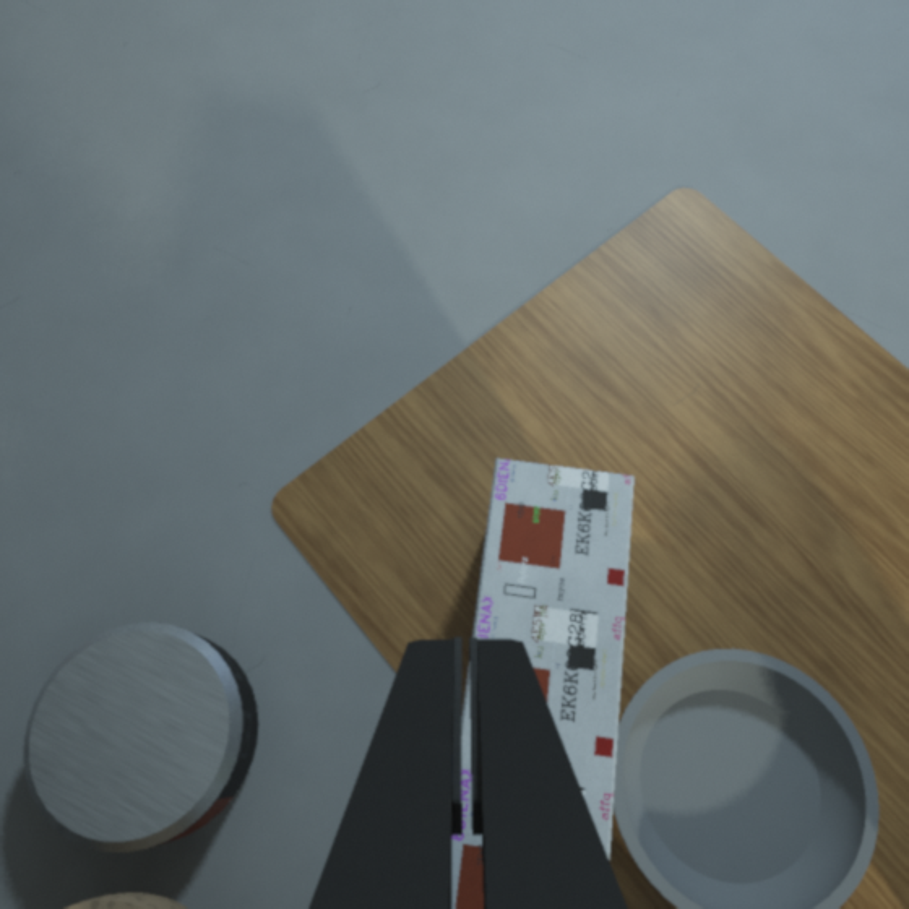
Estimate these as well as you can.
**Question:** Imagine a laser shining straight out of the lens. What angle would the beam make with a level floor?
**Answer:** around 69°

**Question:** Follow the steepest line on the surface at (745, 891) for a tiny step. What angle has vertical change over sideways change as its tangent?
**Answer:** around 40°

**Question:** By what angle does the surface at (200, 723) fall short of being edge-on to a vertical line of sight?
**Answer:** around 90°

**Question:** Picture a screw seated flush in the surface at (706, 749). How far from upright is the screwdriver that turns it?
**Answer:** around 0°

